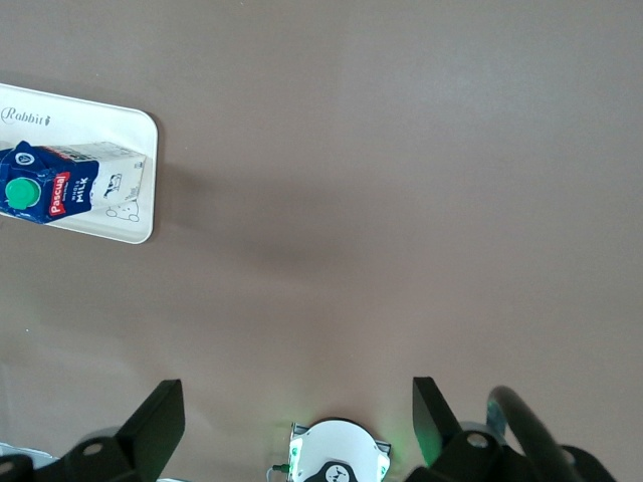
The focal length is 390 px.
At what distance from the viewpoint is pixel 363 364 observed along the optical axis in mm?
675

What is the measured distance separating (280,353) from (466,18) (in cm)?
59.0

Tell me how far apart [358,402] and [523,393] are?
0.282m

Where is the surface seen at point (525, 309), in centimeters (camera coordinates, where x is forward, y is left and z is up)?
(60.9, -31.8, -10.6)

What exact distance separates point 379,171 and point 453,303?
9.59 inches

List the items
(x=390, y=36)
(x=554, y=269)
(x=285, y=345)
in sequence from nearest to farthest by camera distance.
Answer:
(x=390, y=36) < (x=554, y=269) < (x=285, y=345)

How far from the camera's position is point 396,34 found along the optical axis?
52.7 centimetres

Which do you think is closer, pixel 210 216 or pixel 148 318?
pixel 210 216

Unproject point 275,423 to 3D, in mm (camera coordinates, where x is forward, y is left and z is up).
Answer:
(735, 91, -343)

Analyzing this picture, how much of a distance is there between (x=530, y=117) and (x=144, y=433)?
58.6 centimetres

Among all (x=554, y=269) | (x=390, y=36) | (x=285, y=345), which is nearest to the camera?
(x=390, y=36)

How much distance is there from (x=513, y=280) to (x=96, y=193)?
0.626m

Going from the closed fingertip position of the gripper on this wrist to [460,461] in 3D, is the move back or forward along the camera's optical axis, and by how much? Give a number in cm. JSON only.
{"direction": "back", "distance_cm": 6.8}

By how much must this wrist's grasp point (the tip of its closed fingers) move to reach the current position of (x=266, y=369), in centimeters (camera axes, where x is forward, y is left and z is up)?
(54.0, 9.3, -17.0)

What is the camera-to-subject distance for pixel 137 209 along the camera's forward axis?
25.35 inches

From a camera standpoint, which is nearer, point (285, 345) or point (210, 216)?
point (210, 216)

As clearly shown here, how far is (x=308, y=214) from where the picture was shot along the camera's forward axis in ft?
2.012

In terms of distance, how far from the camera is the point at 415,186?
1.902ft

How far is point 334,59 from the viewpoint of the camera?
546 mm

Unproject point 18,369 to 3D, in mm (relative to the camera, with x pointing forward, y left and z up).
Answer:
(784, 621, -257)

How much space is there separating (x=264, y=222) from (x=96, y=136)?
30.2cm

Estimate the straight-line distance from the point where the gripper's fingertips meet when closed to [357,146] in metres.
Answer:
0.462

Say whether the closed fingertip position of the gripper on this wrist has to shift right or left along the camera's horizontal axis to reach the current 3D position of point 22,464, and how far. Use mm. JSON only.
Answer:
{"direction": "left", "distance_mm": 64}

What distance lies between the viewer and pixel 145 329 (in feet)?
2.348

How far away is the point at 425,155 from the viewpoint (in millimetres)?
566

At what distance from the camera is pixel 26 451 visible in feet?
2.769

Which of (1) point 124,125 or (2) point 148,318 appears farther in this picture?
(2) point 148,318
